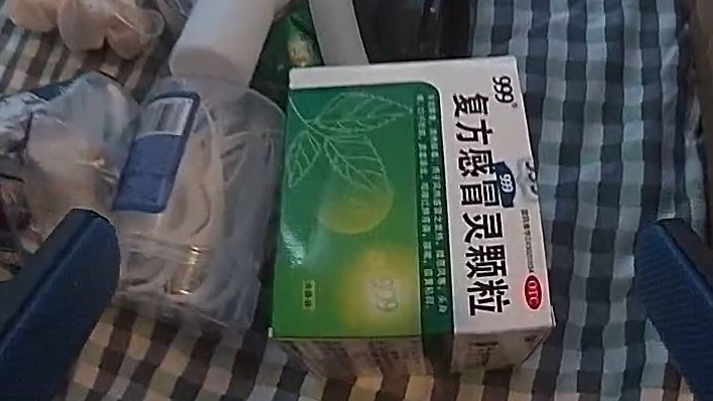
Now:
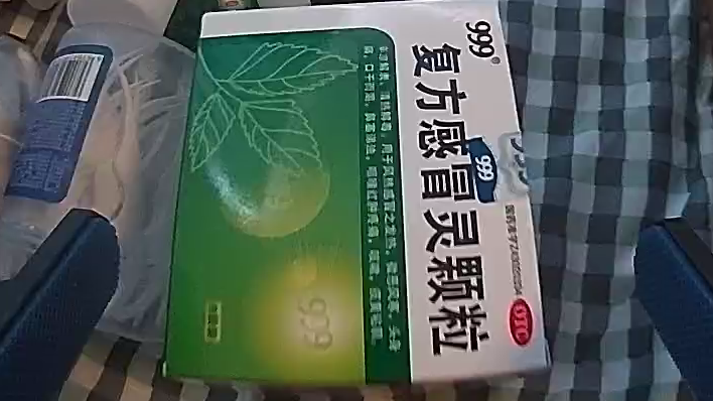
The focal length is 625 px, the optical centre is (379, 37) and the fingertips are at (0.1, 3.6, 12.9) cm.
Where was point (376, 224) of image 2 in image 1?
[428, 223]
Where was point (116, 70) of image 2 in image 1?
[203, 110]
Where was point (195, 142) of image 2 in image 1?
[291, 166]
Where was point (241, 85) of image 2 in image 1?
[324, 124]
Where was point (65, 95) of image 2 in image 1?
[163, 130]
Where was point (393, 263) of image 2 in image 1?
[440, 251]
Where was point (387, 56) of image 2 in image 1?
[434, 103]
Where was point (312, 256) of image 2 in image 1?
[381, 247]
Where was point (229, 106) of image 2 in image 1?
[316, 140]
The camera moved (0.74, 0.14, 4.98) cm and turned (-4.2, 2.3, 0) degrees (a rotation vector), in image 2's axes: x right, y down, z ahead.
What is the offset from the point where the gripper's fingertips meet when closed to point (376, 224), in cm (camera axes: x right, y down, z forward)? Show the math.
Match in image 1: (428, 223)
Lens distortion: small
Corrected for the turn = (428, 223) rotated by (4.2, -2.3, 0) degrees = (402, 174)
Disparity in y = 174 - 224 = -50 px
Pixels from centre = 174 - 37 = 137 px
Depth = (focal length · move down - pixels from centre · move ahead) / disparity = (625 · 0.14 - 137 · 4.98) / (-50) = (87.5 - 682.26) / (-50) = -594.76 / (-50) = 11.9 cm
Right of the camera = (x - centre x) · depth / focal length = (376 - 379) · 11.9 / 625 = -0.1 cm
Down from the camera = (y - centre y) · depth / focal length = (224 - 37) · 11.9 / 625 = 3.6 cm
Offset = (right, down, depth) - fingertips = (-0.1, 3.6, 11.9) - (0.1, 3.6, 12.9) = (-0.2, 0.0, -1.0) cm
Between the fingers? yes
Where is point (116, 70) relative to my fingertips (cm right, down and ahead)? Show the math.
Match in image 1: (203, 110)
Lens distortion: too large to triangulate
Depth ≈ 17.2 cm
Right of the camera ≈ -7.7 cm
Down from the camera ≈ 0.9 cm
Offset = (right, down, depth) - fingertips = (-7.7, 0.9, 17.2) - (0.1, 3.6, 12.9) = (-7.8, -2.7, 4.3) cm
Between the fingers? no
